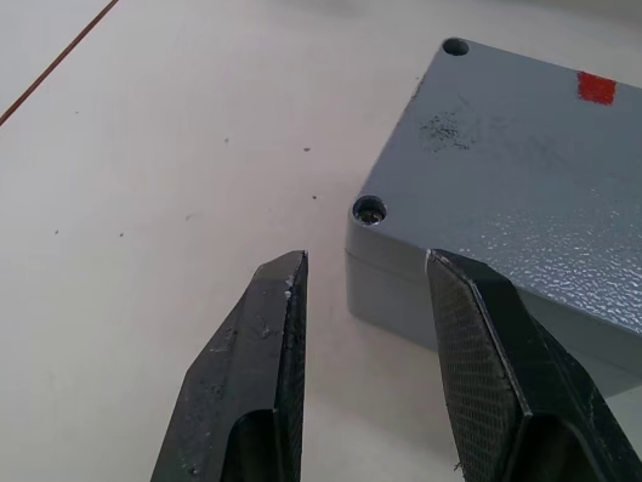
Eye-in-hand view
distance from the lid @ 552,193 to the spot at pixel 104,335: 13.5 centimetres.
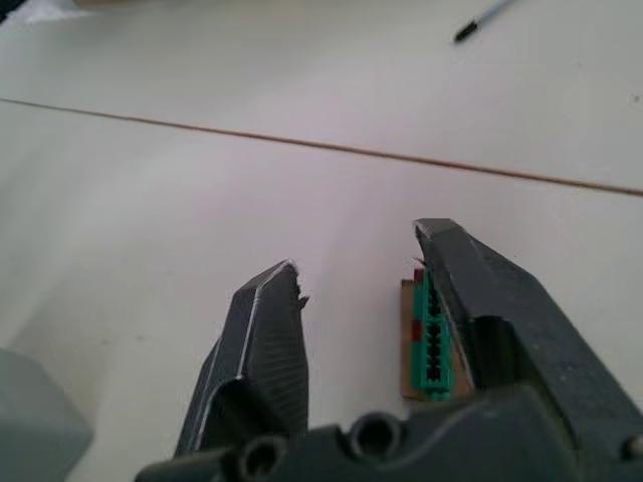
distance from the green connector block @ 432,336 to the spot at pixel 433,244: 4.3 centimetres.
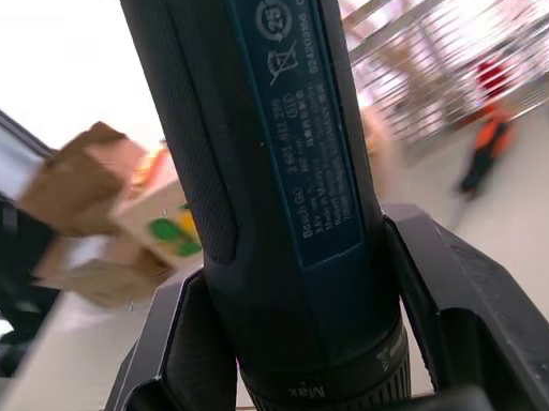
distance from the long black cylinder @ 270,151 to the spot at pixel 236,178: 0.6 centimetres.
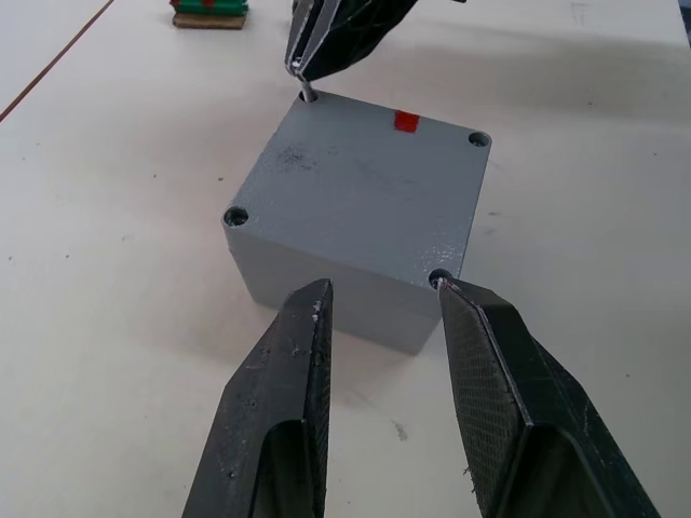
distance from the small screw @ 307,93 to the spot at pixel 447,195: 6.4 centimetres.
